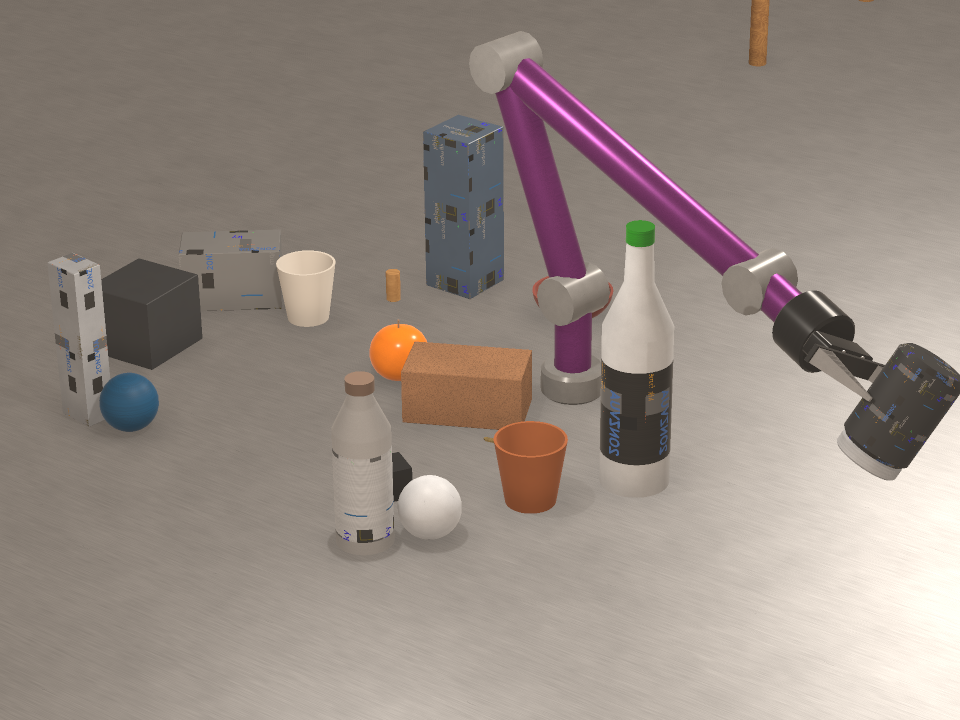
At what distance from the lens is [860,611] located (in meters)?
2.288

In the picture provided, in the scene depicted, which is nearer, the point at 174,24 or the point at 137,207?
the point at 137,207

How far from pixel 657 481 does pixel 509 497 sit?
0.531 feet

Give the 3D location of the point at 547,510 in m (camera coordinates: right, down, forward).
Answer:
(0.072, 0.160, 2.465)

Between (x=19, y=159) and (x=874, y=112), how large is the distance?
1.267 metres

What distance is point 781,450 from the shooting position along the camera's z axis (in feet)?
8.448

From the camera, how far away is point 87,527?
244.2 centimetres

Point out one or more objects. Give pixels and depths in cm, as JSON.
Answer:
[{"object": "cylinder", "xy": [393, 285], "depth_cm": 290.9}, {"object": "box", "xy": [150, 312], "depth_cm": 273.0}]

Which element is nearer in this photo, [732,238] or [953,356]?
[732,238]

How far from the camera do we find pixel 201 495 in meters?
2.499

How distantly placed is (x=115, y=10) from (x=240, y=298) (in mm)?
1209

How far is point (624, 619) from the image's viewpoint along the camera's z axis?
227.9 centimetres

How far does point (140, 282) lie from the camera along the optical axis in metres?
2.773

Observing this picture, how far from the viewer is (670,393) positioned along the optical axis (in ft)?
8.054

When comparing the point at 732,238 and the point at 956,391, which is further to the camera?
the point at 732,238

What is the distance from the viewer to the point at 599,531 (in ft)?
7.959

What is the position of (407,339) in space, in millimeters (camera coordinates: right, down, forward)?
(-84, -24, 2696)

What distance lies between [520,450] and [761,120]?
1138 mm
